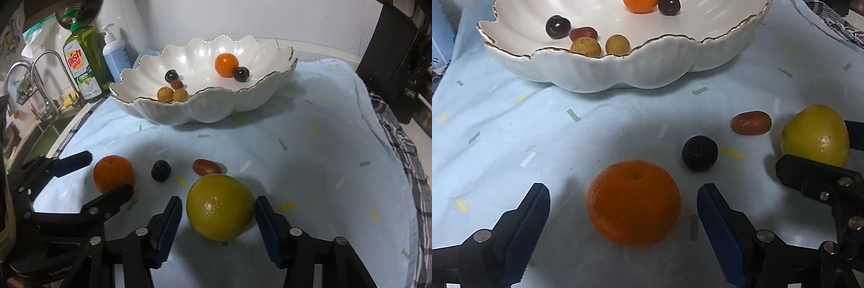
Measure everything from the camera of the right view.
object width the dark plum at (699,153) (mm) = 22
